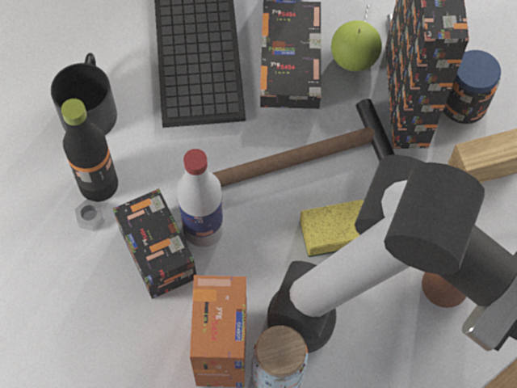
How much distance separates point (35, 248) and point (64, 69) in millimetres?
270

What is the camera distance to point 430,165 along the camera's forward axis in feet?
2.927

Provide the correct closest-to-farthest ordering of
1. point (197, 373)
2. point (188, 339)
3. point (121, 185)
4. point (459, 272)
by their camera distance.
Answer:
1. point (459, 272)
2. point (197, 373)
3. point (188, 339)
4. point (121, 185)

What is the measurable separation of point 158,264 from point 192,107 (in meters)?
0.289

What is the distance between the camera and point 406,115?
1.376 metres

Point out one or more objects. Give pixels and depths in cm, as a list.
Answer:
- bottle [88, 153]: 129.7 cm
- mug [87, 90]: 150.1 cm

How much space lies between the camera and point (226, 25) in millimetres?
1542

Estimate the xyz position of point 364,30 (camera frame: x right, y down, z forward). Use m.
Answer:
(0.164, -0.253, 1.473)

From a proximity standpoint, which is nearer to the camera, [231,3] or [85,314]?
[85,314]

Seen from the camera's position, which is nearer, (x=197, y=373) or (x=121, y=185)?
(x=197, y=373)

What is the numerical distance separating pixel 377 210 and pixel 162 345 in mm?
482

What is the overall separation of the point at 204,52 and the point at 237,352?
0.550 m

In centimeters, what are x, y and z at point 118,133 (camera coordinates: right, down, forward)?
(-21.8, -9.3, 147.8)

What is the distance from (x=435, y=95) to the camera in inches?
52.13

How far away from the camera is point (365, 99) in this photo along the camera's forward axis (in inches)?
58.15

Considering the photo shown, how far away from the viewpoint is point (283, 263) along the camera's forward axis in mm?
1392

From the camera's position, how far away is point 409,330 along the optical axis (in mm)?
1353

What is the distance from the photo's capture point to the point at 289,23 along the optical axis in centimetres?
151.7
